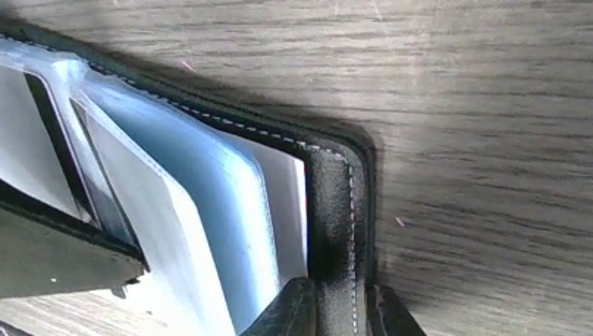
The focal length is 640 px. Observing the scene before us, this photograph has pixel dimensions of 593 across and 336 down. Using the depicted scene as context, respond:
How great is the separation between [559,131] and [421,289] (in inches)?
2.10

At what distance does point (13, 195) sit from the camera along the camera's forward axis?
0.178 meters

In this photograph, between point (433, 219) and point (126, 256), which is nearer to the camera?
point (433, 219)

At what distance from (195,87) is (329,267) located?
50mm

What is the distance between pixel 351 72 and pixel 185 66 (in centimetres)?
4.4

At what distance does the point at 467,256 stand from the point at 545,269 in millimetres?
16

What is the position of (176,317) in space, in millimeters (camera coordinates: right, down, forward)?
(-37, 46, 196)

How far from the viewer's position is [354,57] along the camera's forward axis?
0.115 metres

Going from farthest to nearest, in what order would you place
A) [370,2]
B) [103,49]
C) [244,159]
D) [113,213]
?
[113,213] > [103,49] > [244,159] > [370,2]

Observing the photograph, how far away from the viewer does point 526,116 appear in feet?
0.329

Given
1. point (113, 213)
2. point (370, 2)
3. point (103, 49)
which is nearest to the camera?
point (370, 2)

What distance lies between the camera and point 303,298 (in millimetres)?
130

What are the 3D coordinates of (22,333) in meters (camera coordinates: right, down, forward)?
(-0.150, 0.092, 0.356)

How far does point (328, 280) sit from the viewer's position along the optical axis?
14.5cm

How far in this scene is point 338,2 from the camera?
111mm

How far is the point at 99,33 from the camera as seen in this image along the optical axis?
0.157 m

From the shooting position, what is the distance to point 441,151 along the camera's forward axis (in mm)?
114

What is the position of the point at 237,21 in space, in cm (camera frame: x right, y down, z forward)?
(-1.1, -2.8, 12.8)

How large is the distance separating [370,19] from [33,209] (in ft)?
0.377

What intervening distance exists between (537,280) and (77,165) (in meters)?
0.124

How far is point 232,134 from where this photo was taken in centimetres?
13.8

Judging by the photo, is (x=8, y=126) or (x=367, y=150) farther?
(x=8, y=126)

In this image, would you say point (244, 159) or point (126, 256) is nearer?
point (244, 159)
